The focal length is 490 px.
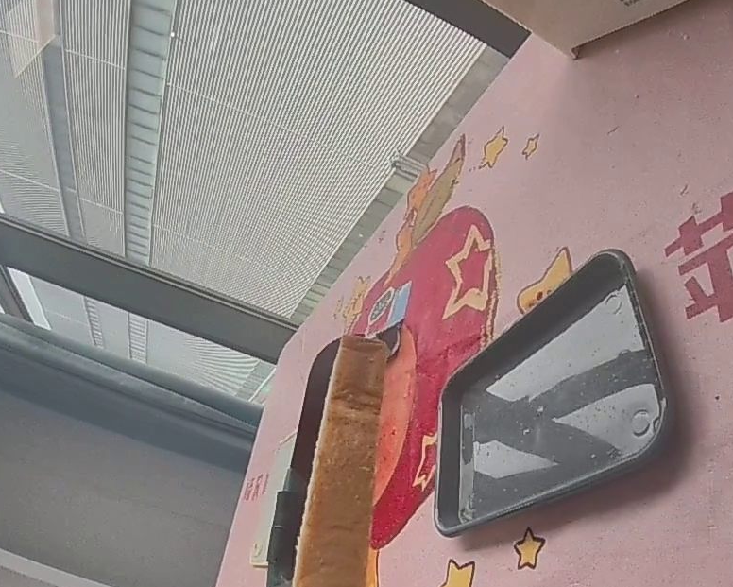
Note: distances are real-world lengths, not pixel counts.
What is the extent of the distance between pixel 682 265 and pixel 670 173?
5.3 centimetres

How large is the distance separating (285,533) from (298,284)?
1160 millimetres

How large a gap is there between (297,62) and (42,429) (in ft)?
12.78

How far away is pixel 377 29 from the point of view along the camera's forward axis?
2.514 ft

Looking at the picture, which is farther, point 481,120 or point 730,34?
point 481,120

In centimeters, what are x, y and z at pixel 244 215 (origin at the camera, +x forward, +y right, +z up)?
(124.4, -31.5, 20.7)

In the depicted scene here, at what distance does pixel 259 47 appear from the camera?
81.6cm

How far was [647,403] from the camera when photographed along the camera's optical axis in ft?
0.59

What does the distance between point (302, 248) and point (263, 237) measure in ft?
0.37

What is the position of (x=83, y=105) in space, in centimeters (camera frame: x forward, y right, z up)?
(97.2, -62.8, 44.0)

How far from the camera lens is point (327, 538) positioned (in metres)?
0.08

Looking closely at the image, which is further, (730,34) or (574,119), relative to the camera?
(574,119)

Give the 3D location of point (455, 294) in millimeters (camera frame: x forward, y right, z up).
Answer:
(393, 72, 0)

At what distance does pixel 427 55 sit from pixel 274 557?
775mm

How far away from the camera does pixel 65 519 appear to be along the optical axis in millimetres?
3208

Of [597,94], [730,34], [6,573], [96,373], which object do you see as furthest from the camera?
[6,573]

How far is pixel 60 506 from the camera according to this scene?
3.24 m

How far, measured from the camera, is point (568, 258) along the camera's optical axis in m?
0.27

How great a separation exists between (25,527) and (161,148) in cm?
368.8

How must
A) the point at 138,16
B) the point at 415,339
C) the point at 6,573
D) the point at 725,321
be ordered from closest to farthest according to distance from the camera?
the point at 725,321
the point at 415,339
the point at 138,16
the point at 6,573

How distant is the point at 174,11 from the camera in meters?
0.76

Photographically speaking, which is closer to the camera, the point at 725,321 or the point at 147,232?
the point at 725,321

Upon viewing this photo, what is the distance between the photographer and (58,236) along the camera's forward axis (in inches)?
59.05
